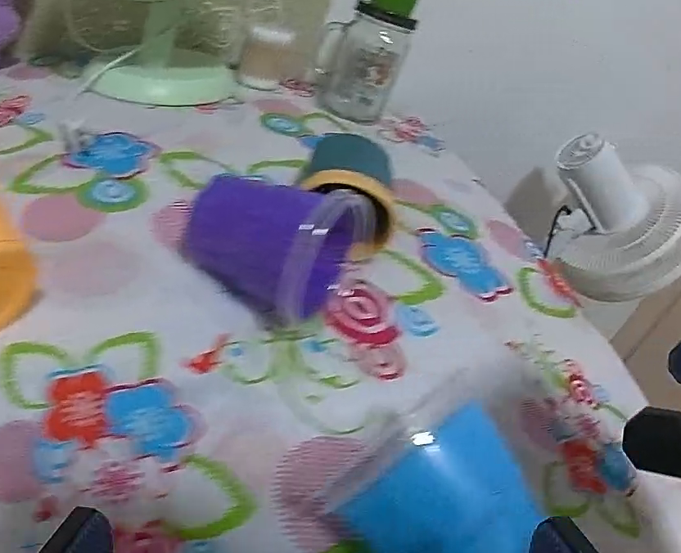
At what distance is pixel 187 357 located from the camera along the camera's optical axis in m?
0.227

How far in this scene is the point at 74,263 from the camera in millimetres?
251

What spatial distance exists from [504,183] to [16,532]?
90.0 centimetres

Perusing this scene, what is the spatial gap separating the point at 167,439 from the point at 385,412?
106mm

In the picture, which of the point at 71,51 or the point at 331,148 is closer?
the point at 331,148

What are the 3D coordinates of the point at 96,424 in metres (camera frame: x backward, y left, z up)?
(-0.183, 0.100, -0.058)

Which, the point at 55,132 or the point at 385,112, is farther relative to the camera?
the point at 385,112

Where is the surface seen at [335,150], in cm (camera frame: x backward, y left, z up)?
(-34.9, 0.3, 9.0)

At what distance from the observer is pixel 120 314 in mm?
234

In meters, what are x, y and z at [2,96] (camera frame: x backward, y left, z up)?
(-0.400, 0.329, 0.198)

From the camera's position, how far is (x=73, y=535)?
0.083m

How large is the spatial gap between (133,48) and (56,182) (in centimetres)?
26.0

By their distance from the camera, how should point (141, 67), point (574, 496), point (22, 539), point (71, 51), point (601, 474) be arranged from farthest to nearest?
point (71, 51)
point (141, 67)
point (601, 474)
point (574, 496)
point (22, 539)

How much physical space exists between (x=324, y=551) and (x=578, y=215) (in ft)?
2.429

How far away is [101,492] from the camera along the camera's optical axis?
0.528ft

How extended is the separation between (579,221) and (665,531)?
2.007 feet

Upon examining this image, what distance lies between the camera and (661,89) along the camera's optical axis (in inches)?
32.11

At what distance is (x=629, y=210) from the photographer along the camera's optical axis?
71.8cm

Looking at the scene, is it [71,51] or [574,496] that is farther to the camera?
[71,51]

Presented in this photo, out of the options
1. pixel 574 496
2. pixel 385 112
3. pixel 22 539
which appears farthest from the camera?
pixel 385 112

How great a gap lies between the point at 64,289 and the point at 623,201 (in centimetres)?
77.3

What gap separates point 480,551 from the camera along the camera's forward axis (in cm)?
14.7

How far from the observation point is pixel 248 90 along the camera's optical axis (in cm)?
56.4
